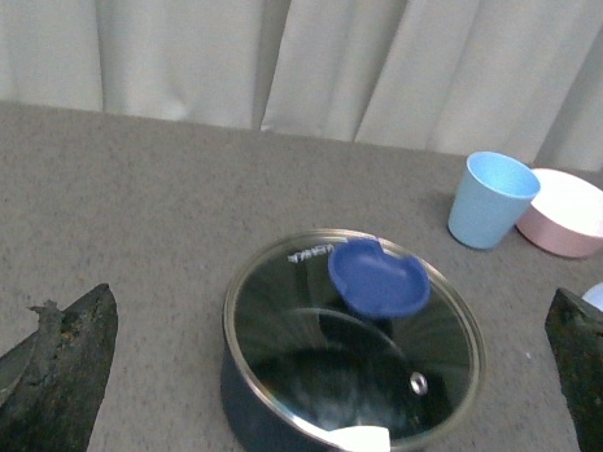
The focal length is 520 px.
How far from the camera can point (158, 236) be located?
48.0cm

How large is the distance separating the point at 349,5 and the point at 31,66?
367 mm

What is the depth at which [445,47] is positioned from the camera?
0.59 m

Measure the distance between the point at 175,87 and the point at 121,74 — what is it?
0.214 ft

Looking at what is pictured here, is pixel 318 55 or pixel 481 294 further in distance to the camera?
pixel 318 55

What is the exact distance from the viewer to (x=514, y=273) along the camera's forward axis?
54.6cm

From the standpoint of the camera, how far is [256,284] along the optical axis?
343mm

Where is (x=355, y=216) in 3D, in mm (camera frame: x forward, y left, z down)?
(562, -58, -10)

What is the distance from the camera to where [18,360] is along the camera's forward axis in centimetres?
7.4

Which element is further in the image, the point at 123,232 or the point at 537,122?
the point at 537,122

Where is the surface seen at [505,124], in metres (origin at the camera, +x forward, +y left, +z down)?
(0.681, -0.265, -0.132)

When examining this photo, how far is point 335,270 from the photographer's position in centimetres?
30.3

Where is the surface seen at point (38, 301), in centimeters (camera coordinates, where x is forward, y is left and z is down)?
(39.9, 20.7, 5.9)

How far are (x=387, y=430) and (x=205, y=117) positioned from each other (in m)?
0.46

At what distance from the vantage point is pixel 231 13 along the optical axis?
0.55 metres

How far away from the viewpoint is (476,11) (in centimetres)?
56.9

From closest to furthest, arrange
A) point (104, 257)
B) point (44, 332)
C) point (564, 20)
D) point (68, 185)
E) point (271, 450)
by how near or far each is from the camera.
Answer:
point (44, 332) < point (271, 450) < point (104, 257) < point (68, 185) < point (564, 20)

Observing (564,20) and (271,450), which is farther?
(564,20)

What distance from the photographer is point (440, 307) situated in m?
0.36

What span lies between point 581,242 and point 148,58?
1.707ft

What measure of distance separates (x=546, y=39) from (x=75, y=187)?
55.3 cm

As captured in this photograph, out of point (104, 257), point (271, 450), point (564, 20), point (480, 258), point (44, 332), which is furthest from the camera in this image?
point (564, 20)

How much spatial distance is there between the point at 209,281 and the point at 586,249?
0.41m
